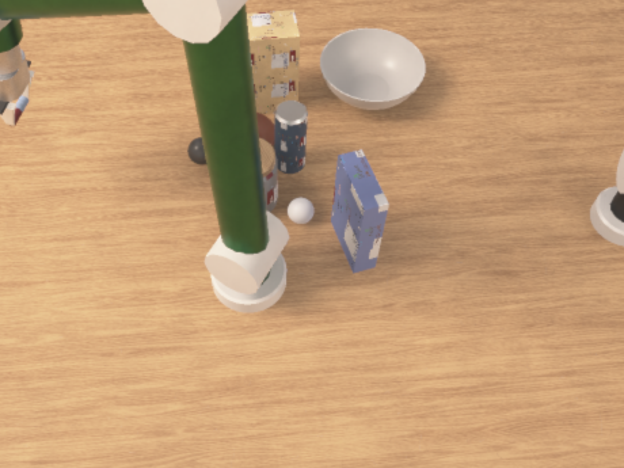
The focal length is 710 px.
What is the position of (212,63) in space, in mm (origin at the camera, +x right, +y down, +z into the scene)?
(-98, -168, 684)

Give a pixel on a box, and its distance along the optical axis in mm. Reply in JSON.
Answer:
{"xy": [274, 57], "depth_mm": 1173}

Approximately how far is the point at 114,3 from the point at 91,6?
37 millimetres

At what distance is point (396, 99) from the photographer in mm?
1230

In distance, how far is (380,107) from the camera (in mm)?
1249

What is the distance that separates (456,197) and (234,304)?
42.4 centimetres

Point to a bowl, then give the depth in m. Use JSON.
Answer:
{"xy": [372, 68], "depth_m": 1.352}

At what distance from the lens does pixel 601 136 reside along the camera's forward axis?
1.29 meters

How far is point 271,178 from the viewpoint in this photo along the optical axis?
3.575 ft

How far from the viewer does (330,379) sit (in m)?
1.01

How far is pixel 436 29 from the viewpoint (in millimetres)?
1431

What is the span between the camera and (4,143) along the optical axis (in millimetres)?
1225

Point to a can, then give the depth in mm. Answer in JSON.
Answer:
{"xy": [290, 136], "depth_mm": 1124}

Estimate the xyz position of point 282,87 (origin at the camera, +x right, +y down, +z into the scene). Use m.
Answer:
(-0.052, -0.259, 1.235)

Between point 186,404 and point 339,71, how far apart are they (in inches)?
27.02

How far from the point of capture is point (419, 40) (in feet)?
4.63
